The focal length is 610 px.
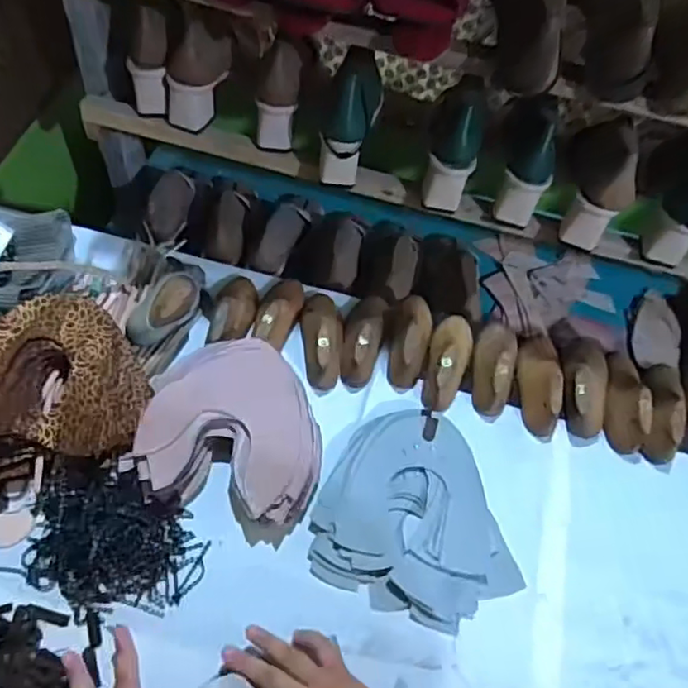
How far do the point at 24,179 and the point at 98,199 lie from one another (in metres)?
0.27

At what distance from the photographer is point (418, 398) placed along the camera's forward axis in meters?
0.74

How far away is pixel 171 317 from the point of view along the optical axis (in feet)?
2.22

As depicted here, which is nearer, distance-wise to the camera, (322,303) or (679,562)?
(679,562)

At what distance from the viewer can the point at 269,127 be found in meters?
0.78

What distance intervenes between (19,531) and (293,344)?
369 millimetres

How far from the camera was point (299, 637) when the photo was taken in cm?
54.7

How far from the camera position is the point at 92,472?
1.972ft

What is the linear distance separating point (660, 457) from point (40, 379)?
69.2cm

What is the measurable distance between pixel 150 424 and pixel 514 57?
1.669 ft

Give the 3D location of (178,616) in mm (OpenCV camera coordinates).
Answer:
(-160, 263, 568)

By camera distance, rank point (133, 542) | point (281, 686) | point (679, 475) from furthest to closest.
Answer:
point (679, 475) → point (133, 542) → point (281, 686)

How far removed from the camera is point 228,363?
2.184 feet

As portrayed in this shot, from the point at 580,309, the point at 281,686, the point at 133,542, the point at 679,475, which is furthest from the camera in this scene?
the point at 580,309

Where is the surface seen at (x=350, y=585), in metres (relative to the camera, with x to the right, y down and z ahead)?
(0.006, 0.240, 0.596)

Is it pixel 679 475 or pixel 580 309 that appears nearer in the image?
pixel 679 475

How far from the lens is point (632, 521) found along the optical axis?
2.208 ft

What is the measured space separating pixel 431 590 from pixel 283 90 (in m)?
0.60

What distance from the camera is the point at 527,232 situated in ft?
2.61

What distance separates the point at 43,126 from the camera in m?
1.06

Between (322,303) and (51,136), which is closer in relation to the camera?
(322,303)

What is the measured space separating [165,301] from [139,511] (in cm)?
23.3

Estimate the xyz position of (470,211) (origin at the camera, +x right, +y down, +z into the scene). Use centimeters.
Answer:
(16.1, -16.9, 79.1)
